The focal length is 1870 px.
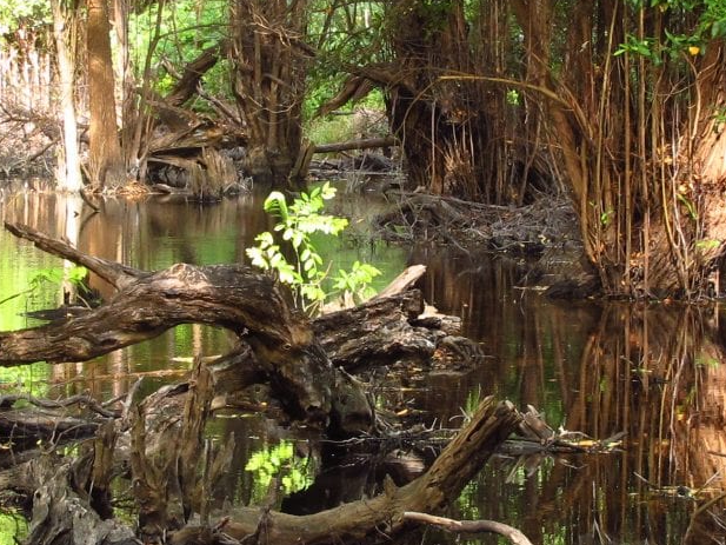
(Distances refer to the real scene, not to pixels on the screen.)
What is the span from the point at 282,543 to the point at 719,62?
887cm

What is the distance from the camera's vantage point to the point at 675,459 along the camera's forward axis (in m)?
9.65

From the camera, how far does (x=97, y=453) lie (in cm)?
811

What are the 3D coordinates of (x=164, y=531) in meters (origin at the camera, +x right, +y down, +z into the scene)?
(-0.82, 1.06, 7.75)

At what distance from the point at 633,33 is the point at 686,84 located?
657 millimetres

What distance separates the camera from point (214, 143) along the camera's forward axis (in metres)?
31.5

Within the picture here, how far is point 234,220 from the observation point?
2591 cm

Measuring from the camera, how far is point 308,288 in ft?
39.6

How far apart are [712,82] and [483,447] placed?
330 inches

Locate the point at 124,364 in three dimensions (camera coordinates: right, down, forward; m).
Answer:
(-1.62, 0.62, 12.68)

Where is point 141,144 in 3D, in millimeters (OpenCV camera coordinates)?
(-3746, -2172, 31473)

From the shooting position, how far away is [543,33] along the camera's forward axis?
16.6 meters

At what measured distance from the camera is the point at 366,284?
545 inches

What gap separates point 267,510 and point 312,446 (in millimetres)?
2347

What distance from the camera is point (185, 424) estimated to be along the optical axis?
25.8ft

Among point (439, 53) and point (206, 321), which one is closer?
point (206, 321)

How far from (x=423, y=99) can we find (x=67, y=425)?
1421 centimetres

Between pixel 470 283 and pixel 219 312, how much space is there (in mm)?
8851

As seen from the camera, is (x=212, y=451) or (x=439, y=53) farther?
(x=439, y=53)

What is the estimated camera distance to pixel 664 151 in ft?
51.2
